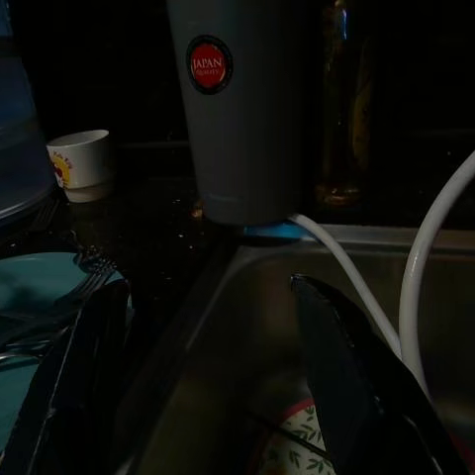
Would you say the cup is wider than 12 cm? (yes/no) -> no
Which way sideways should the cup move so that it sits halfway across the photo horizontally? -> right
